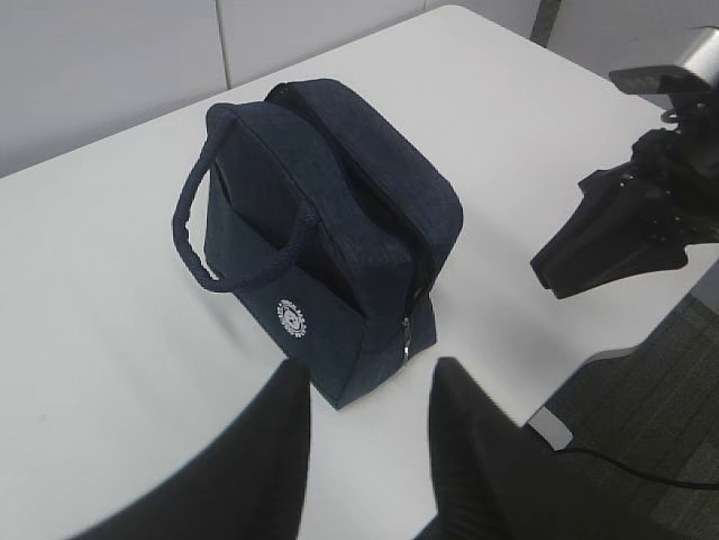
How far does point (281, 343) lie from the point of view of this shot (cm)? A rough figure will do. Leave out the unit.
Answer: 48
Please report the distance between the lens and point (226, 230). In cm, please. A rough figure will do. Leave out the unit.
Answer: 47
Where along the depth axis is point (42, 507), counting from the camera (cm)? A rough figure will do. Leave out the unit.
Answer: 40
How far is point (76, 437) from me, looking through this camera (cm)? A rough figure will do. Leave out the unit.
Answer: 44
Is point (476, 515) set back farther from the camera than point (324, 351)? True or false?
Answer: False
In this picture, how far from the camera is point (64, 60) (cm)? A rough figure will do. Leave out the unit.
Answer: 62
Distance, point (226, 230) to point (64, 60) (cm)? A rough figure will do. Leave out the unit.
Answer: 33
